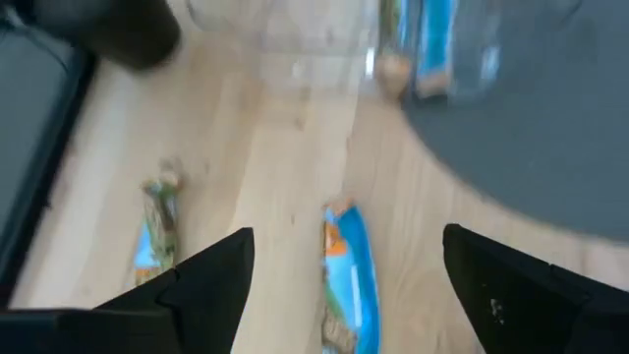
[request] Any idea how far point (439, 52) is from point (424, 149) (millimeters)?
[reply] Roughly 85 mm.
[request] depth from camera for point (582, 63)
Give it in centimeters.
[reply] Roughly 27.5 cm.
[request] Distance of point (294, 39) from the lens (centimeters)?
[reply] Roughly 33.2 cm.
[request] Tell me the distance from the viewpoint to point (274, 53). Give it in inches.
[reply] Roughly 13.1 in.
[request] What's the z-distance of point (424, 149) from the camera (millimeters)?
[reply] Roughly 285 mm.
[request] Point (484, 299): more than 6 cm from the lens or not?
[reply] Yep.
